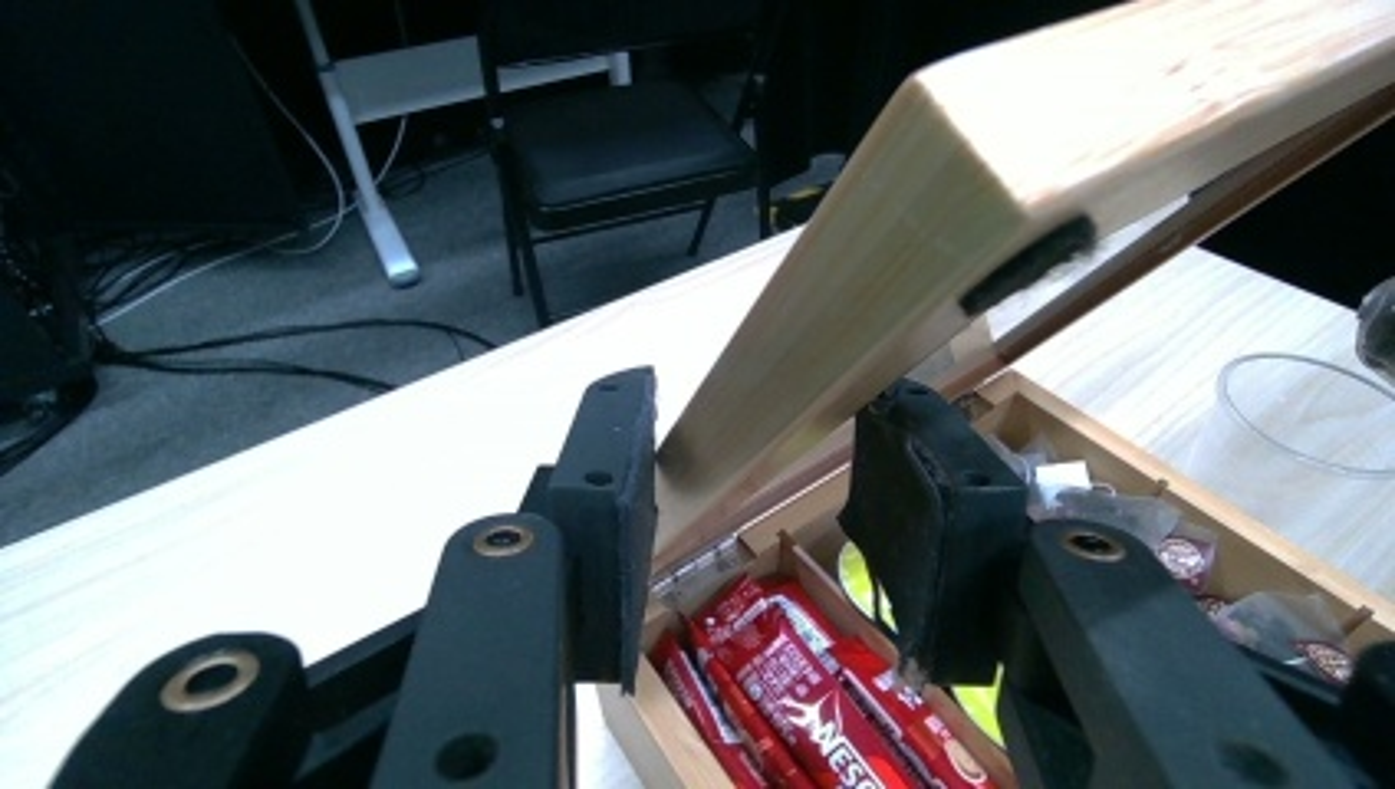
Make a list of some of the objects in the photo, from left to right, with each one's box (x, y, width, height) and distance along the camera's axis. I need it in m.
black chair: [477, 0, 303, 325]; 1.181 m
wooden box: [599, 371, 796, 415]; 0.272 m
red coffee stick packet: [651, 631, 119, 158]; 0.247 m
red coffee stick packet: [691, 628, 122, 161]; 0.216 m
red coffee stick packet: [714, 608, 201, 181]; 0.228 m
red coffee stick packet: [832, 638, 162, 151]; 0.212 m
clear plastic cup: [1184, 352, 211, 210]; 0.310 m

